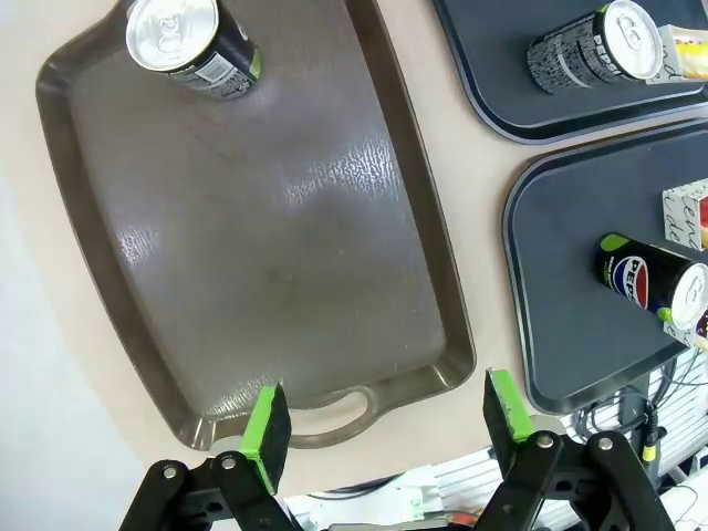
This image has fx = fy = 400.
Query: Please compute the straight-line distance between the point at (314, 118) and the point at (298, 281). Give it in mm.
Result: 129
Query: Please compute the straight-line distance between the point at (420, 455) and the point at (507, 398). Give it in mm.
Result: 307
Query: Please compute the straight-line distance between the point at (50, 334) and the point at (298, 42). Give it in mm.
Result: 368
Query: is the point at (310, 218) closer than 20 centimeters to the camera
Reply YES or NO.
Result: NO
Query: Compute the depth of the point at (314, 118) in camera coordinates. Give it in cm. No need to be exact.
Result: 29
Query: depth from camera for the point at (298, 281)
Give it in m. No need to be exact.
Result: 0.32
